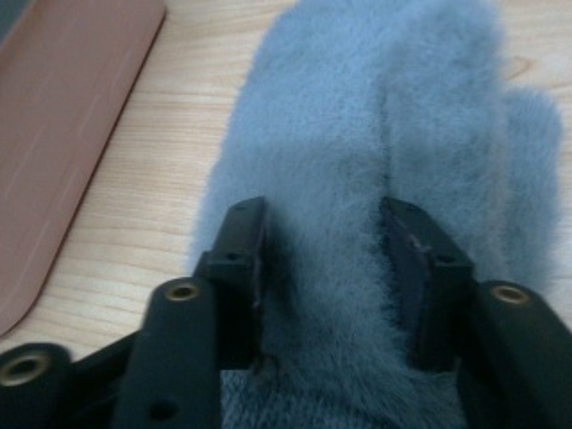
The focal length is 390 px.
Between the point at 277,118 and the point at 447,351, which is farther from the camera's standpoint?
the point at 277,118

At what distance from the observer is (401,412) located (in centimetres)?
8.4

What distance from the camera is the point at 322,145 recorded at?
0.123 meters

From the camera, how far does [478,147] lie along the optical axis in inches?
4.57

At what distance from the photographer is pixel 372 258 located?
0.096 meters

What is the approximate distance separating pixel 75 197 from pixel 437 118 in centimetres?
17.4

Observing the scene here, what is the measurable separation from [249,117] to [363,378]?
0.104 metres

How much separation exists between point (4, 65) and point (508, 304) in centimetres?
19.2

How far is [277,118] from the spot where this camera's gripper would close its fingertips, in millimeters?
52

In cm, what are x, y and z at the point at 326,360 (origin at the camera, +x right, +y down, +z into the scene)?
(0.9, 3.4, 9.0)

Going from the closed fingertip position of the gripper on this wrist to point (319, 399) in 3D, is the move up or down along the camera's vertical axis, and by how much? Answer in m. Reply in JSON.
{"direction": "down", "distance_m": 0.036}

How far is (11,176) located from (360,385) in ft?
0.532

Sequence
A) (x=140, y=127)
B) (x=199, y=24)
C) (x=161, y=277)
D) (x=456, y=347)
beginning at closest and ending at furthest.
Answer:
(x=456, y=347) < (x=161, y=277) < (x=140, y=127) < (x=199, y=24)

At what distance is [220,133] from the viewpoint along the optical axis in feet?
0.660

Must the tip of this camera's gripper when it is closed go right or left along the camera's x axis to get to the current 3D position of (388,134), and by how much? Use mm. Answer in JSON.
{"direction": "right", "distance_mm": 25}

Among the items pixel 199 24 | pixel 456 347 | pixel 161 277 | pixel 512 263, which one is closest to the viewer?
pixel 456 347

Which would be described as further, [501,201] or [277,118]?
[277,118]

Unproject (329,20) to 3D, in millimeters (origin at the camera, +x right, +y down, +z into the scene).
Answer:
(19, -84, 168)

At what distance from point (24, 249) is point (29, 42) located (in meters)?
0.090

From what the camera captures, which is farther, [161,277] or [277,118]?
[161,277]

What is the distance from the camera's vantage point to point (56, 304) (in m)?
0.177

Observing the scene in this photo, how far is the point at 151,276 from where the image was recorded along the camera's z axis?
0.171 m

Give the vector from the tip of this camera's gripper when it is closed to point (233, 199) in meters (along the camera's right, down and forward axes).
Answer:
(-0.026, -0.012, 0.021)

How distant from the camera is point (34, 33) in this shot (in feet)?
0.551

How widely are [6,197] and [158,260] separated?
6.7 centimetres

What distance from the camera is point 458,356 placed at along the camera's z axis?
76 millimetres

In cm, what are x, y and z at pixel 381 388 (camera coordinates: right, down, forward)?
(2.1, 3.8, 8.5)
